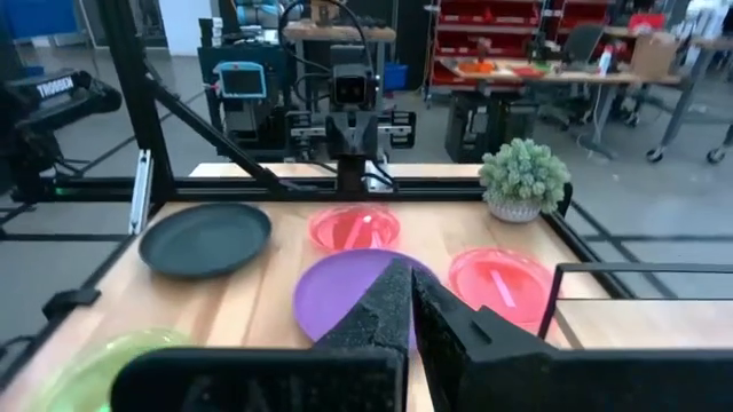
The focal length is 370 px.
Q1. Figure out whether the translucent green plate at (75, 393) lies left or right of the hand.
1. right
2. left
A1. 2

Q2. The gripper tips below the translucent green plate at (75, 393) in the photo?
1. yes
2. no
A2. 2

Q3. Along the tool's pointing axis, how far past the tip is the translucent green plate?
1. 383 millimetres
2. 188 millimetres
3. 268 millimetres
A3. 2

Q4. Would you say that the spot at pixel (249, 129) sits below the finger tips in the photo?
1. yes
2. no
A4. 2

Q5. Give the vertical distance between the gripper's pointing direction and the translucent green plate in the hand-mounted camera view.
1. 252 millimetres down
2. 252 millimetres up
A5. 1

